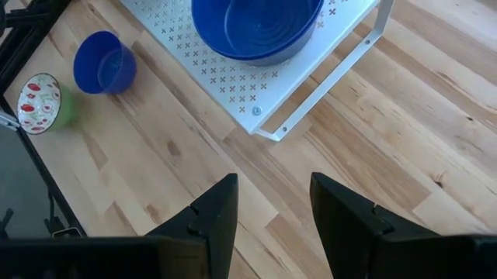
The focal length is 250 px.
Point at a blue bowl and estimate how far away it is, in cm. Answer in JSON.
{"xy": [256, 31], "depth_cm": 25.0}
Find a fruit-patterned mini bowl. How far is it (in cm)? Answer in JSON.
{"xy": [45, 107], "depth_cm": 52.6}
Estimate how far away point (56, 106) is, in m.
0.532
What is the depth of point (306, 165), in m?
0.366
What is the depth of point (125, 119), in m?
0.482
